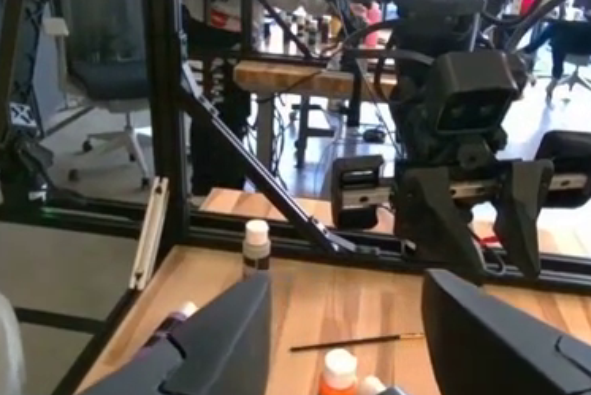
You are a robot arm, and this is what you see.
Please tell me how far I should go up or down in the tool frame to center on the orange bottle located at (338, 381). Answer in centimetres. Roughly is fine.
down 23
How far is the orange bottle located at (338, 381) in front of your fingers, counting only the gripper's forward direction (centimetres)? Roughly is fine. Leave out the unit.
26
